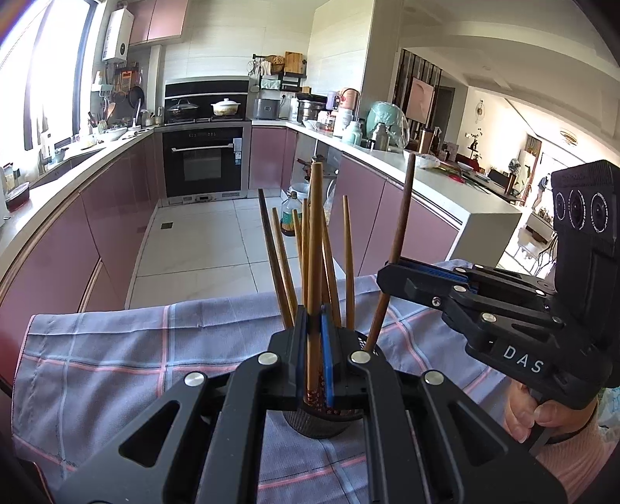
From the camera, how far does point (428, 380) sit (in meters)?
0.064

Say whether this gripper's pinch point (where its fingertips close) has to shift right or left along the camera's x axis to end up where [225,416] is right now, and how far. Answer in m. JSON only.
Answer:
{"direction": "left", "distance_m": 0.024}

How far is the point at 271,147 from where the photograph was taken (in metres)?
2.097

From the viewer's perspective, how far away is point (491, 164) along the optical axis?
3.621 metres

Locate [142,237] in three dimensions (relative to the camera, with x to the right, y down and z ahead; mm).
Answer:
(-1251, -94, 1438)

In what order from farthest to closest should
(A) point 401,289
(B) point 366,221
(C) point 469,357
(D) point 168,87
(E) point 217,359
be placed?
1. (D) point 168,87
2. (B) point 366,221
3. (C) point 469,357
4. (E) point 217,359
5. (A) point 401,289

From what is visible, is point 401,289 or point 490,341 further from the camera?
point 401,289

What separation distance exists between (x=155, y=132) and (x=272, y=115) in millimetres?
1112

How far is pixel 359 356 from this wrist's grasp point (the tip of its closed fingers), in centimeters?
5.3

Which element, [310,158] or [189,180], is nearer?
[310,158]

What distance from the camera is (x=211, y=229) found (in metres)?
1.799

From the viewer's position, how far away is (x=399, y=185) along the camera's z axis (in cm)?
87.7

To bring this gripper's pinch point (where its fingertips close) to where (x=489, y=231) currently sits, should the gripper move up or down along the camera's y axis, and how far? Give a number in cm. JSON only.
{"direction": "up", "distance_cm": 10.8}

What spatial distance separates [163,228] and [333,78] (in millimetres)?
1973

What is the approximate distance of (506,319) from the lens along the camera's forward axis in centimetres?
7.7

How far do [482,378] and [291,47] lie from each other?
10.019ft

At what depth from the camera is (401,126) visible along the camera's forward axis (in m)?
1.418

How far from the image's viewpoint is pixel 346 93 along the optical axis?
1.419 m

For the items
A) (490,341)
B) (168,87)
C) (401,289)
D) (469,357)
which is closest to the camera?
(490,341)

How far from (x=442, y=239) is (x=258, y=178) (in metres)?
1.944

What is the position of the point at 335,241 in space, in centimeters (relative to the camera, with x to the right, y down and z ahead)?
(14.5, -5.5, 147.4)

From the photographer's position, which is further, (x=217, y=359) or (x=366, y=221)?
(x=366, y=221)

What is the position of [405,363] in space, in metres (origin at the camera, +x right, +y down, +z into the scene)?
(0.127, 0.155, 0.282)

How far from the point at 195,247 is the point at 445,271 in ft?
5.643

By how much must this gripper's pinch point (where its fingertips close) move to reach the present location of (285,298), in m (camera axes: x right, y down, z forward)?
(-0.020, 0.000, 0.043)

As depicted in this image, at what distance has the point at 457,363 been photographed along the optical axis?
282mm

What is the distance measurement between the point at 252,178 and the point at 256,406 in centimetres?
237.4
